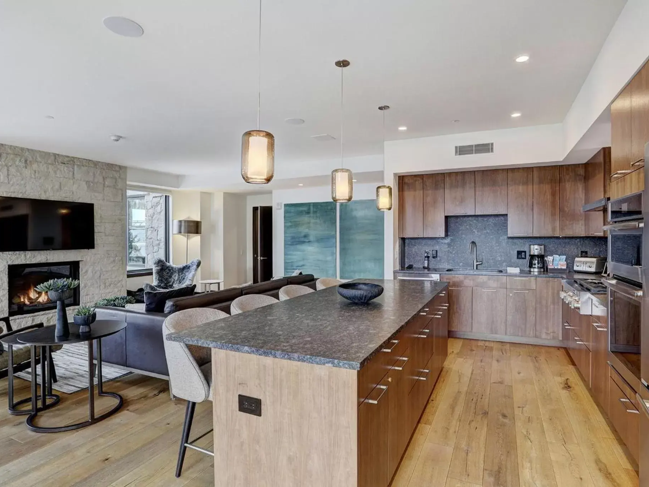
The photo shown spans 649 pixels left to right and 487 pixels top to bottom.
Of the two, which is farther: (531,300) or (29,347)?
(531,300)

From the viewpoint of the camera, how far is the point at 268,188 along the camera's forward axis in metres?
8.30

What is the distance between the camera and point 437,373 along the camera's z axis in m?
3.39

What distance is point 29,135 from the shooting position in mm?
5042

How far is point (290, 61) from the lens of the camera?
9.76 ft

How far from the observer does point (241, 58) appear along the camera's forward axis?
2.93m

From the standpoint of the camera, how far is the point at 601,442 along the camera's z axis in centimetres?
239

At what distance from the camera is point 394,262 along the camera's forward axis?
5448 millimetres

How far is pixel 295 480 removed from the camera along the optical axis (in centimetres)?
158

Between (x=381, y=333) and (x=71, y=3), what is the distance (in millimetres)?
2613

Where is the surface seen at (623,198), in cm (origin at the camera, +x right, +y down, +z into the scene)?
(173, -26, 208)

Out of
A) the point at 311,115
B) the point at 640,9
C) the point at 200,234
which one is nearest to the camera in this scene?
the point at 640,9

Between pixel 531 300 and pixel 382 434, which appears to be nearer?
pixel 382 434

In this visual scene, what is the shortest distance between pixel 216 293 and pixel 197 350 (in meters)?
1.02

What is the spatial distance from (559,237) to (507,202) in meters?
0.83

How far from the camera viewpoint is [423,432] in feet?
8.43

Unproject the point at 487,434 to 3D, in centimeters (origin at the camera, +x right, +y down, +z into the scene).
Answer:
(113, 132, 253)

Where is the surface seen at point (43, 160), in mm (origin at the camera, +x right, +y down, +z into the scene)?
(-4313, -1273, 5931)

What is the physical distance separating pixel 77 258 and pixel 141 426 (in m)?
4.69

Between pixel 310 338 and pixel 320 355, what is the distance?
10.3 inches

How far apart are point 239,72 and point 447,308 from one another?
3.17m

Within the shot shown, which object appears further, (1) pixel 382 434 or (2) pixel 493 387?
(2) pixel 493 387

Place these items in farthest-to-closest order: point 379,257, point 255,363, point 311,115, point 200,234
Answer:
point 200,234
point 379,257
point 311,115
point 255,363
